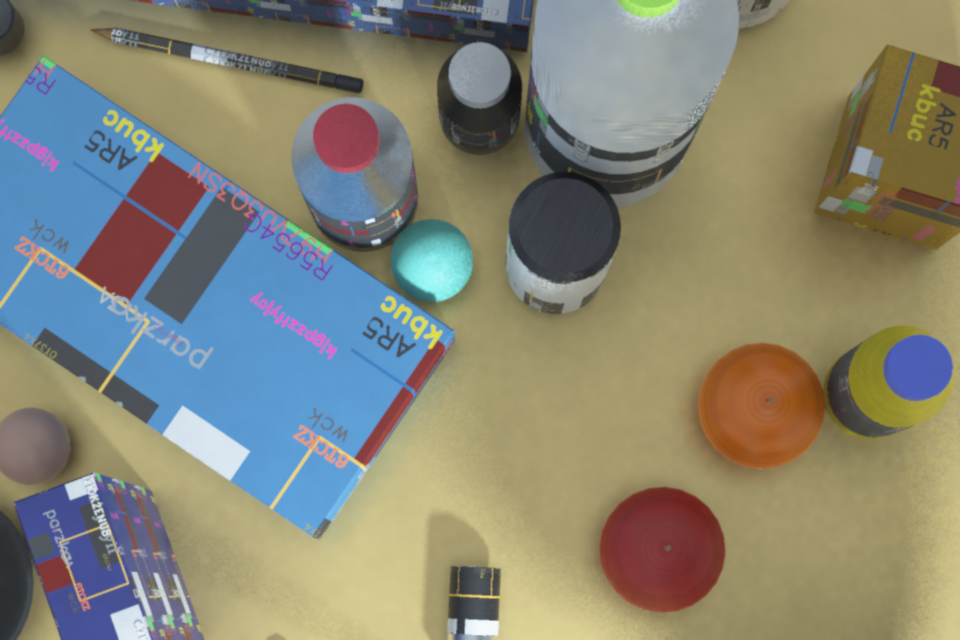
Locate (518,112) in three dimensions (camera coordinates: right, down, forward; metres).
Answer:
(0.020, -0.106, 1.198)

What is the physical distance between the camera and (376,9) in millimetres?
1199

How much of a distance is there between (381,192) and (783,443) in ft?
0.79

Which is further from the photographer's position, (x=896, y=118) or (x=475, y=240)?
(x=475, y=240)

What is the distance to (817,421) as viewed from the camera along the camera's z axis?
1.18 m

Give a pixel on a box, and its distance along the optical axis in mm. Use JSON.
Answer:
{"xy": [200, 303], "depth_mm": 1186}

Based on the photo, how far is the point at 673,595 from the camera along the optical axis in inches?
45.92

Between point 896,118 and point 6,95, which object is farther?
point 6,95

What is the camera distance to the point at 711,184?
4.072 feet

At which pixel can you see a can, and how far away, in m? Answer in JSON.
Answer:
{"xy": [561, 241], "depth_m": 1.102}

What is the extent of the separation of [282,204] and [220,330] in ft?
0.30

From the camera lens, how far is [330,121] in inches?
42.21

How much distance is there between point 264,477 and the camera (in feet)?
3.86

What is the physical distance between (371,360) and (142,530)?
0.14 meters

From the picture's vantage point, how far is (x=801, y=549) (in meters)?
1.22

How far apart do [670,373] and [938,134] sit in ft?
0.65

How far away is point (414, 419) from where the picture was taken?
1.23 metres

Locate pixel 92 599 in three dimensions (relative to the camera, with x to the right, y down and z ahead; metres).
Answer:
(-0.170, 0.123, 1.030)
